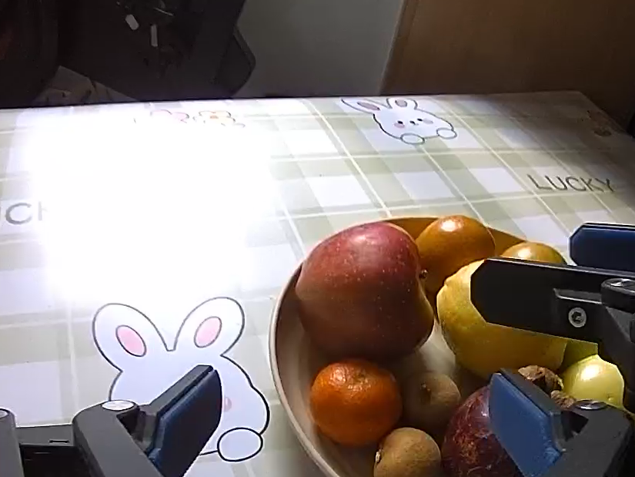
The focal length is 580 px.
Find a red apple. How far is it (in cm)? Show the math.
Position in the image: (365, 291)
Edge pixels: (298, 311), (421, 283)
Apparent size = √((421 − 298)² + (311 − 283)²) = 126 px
True size ≈ 5.5 cm
Distance from the camera = focal length × true size / apparent size = 580 × 5.5 / 126 = 25.3 cm
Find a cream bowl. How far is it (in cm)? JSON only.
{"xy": [288, 376], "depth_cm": 23.6}
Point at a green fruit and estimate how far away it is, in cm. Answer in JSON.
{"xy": [592, 384], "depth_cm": 22.7}
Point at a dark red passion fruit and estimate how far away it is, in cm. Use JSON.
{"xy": [480, 461], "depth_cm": 19.2}
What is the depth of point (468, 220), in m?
0.30
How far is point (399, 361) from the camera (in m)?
0.27
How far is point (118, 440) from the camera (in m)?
0.09
